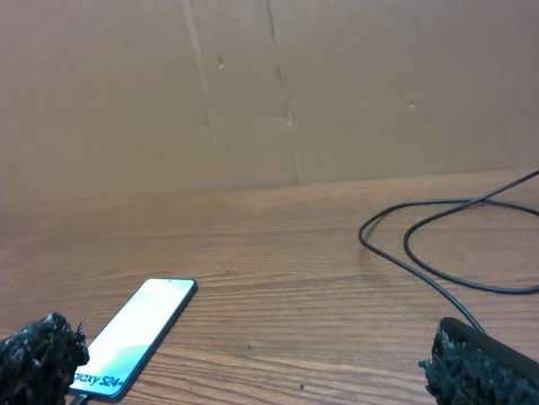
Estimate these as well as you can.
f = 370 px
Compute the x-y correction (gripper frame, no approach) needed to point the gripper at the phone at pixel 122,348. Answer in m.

Shift 0.135 m to the left and 0.209 m down.

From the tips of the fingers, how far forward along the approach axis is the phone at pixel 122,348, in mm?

Still 193 mm.

